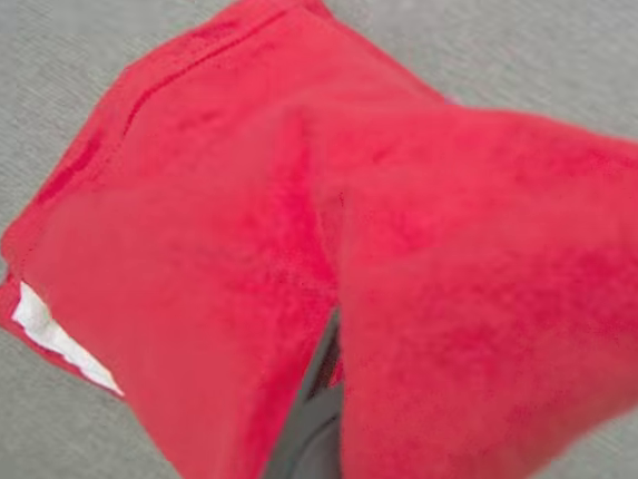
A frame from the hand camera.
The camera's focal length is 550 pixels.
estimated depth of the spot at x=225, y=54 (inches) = 9.2
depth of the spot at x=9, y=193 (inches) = 9.7
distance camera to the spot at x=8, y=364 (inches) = 9.2
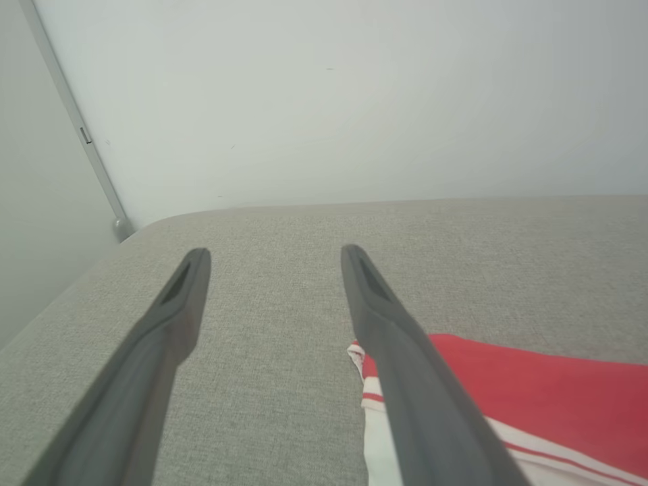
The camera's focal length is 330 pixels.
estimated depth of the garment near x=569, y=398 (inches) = 8.0
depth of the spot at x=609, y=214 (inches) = 14.5
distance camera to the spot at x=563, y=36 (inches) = 19.3
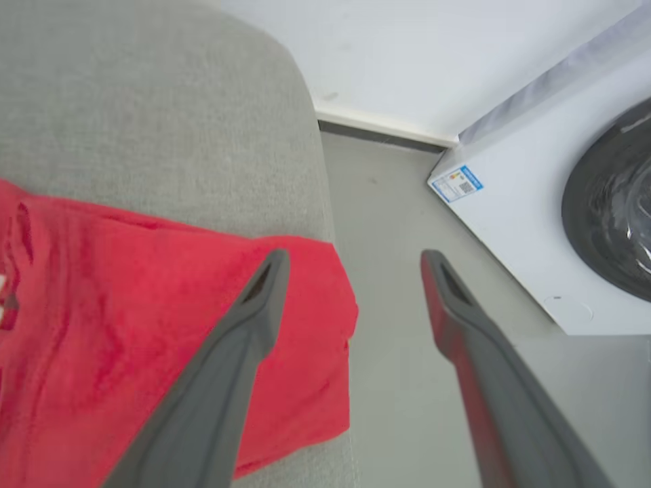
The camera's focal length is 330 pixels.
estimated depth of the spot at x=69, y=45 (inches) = 8.6
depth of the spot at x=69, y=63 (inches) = 8.5
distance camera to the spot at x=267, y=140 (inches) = 10.7
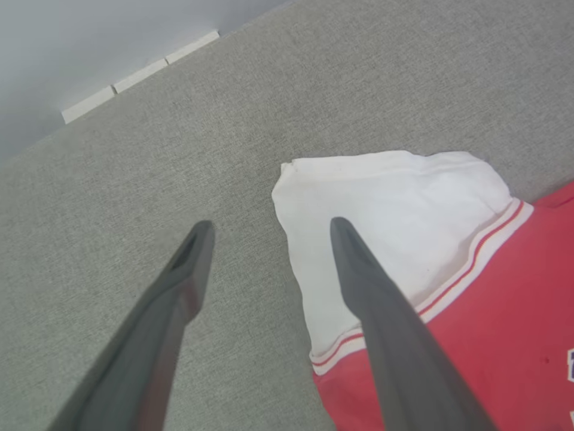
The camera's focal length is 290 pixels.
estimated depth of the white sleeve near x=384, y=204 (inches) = 7.5
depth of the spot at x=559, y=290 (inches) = 7.4
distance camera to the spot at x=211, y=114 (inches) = 8.7
